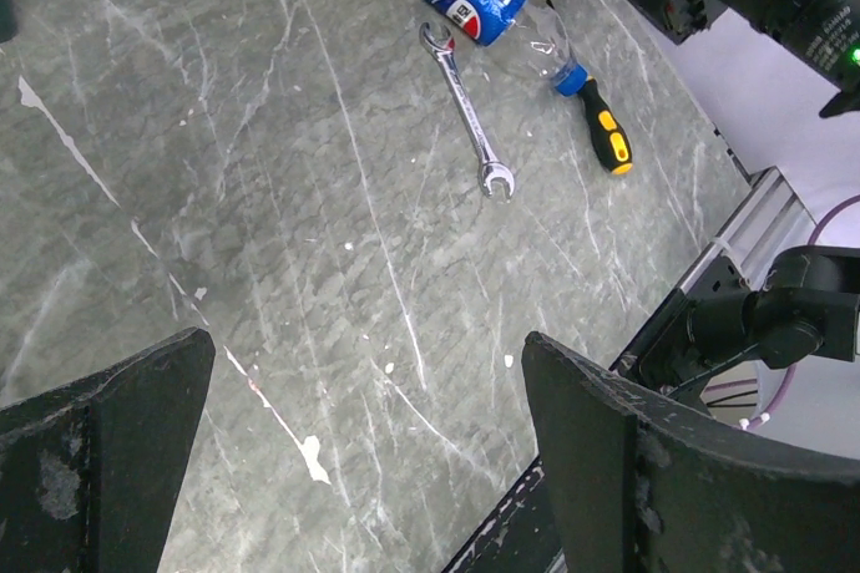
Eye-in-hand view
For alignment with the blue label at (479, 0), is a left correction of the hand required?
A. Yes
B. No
B.
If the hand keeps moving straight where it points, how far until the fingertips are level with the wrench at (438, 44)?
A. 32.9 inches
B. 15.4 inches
B.
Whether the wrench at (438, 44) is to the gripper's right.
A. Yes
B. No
A.
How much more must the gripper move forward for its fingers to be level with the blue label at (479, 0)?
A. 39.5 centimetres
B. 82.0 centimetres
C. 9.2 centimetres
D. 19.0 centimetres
A.
